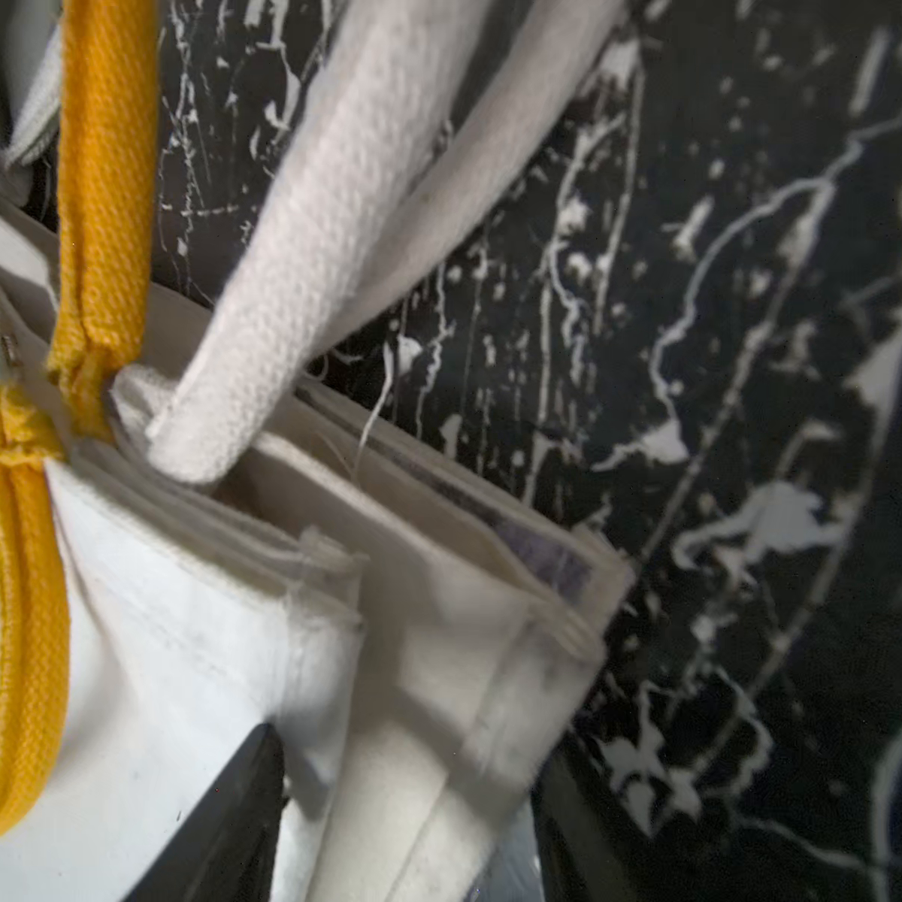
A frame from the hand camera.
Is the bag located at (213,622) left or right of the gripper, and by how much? left 1.4 inches
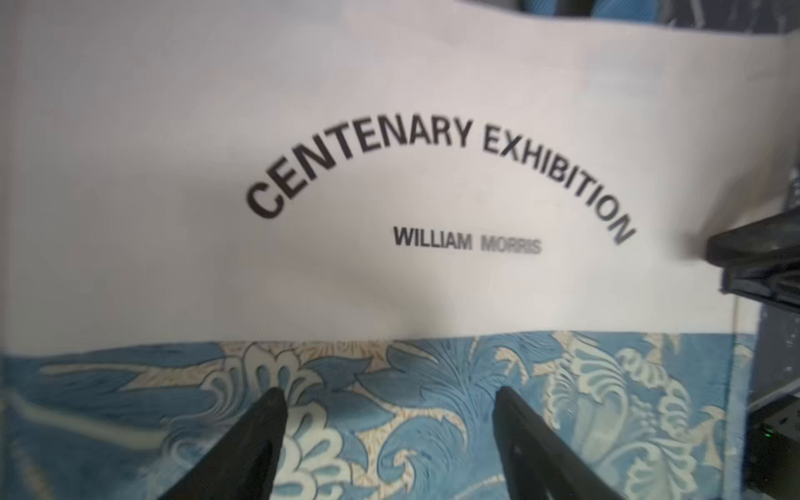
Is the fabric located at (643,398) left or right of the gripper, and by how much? right 5.6 inches
